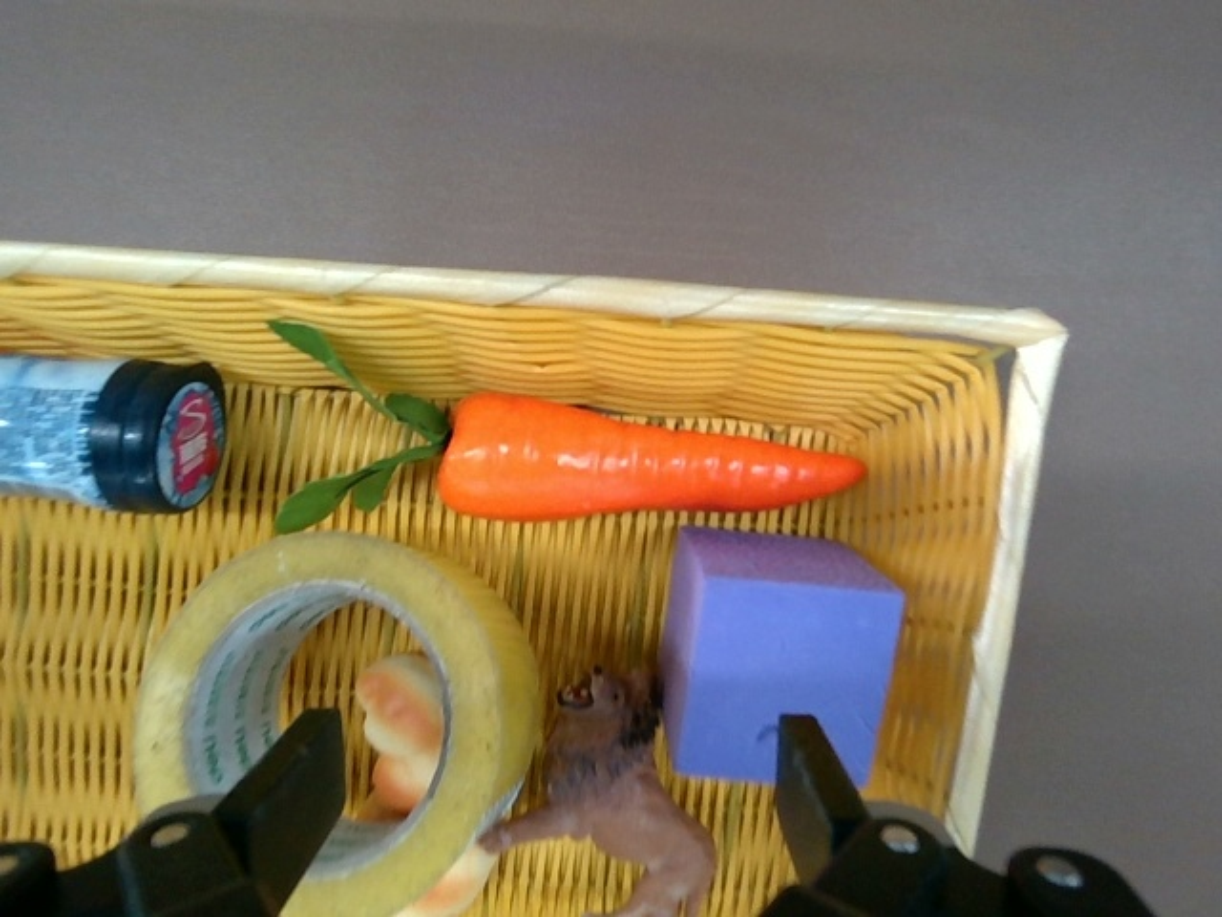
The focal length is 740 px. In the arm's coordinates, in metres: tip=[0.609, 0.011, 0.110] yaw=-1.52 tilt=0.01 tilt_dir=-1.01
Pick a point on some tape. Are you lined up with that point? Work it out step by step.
Tape: at (476, 660)
Spot straight below the gripper: (580, 590)
Error right in the image ≈ -0.028 m
Error up in the image ≈ -0.002 m
Image right, in the arm's axes = (cos(yaw), sin(yaw)) = (cos(-1.52), sin(-1.52)) = (0.051, -0.999)
Image up, in the arm's axes = (-sin(yaw), cos(yaw)) = (0.999, 0.051)
Move = error right * image right + error up * image up = -0.028 * (0.051, -0.999) + (-0.002) * (0.999, 0.051) = (-0.003, 0.028) m
New position = tip + move = (0.609, 0.011) + (-0.003, 0.028) = (0.606, 0.039) m
Length of the move = sqrt((-0.003)^2 + 0.028^2) = 0.028 m
Lined up (within 0.02 m)? 0.028 >= 0.02, so no
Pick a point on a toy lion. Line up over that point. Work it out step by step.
Toy lion: at (623, 784)
Spot straight below the gripper: (580, 590)
Error right in the image ≈ 0.014 m
Error up in the image ≈ -0.060 m
Image right, in the arm's axes = (cos(yaw), sin(yaw)) = (cos(-1.52), sin(-1.52)) = (0.051, -0.999)
Image up, in the arm's axes = (-sin(yaw), cos(yaw)) = (0.999, 0.051)
Move = error right * image right + error up * image up = 0.014 * (0.051, -0.999) + (-0.060) * (0.999, 0.051) = (-0.059, -0.017) m
New position = tip + move = (0.609, 0.011) + (-0.059, -0.017) = (0.550, -0.006) m
Length of the move = sqrt((-0.059)^2 + (-0.017)^2) = 0.061 m
Already lined up (within 0.02 m)? 0.061 >= 0.02, so no
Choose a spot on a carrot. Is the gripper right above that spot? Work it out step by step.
Carrot: at (631, 461)
Spot straight below the gripper: (580, 590)
Error right in the image ≈ 0.018 m
Error up in the image ≈ 0.051 m
Image right, in the arm's axes = (cos(yaw), sin(yaw)) = (cos(-1.52), sin(-1.52)) = (0.051, -0.999)
Image up, in the arm's axes = (-sin(yaw), cos(yaw)) = (0.999, 0.051)
Move = error right * image right + error up * image up = 0.018 * (0.051, -0.999) + 0.051 * (0.999, 0.051) = (0.052, -0.015) m
New position = tip + move = (0.609, 0.011) + (0.052, -0.015) = (0.661, -0.004) m
Length of the move = sqrt(0.052^2 + (-0.015)^2) = 0.054 m
Lined up (within 0.02 m)? 0.054 >= 0.02, so no
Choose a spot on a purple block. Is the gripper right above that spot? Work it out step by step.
Purple block: at (785, 639)
Spot straight below the gripper: (580, 590)
Error right in the image ≈ 0.061 m
Error up in the image ≈ 0.002 m
Image right, in the arm's axes = (cos(yaw), sin(yaw)) = (cos(-1.52), sin(-1.52)) = (0.051, -0.999)
Image up, in the arm's axes = (-sin(yaw), cos(yaw)) = (0.999, 0.051)
Move = error right * image right + error up * image up = 0.061 * (0.051, -0.999) + 0.002 * (0.999, 0.051) = (0.005, -0.061) m
New position = tip + move = (0.609, 0.011) + (0.005, -0.061) = (0.614, -0.050) m
Length of the move = sqrt(0.005^2 + (-0.061)^2) = 0.061 m
Lined up (within 0.02 m)? 0.061 >= 0.02, so no
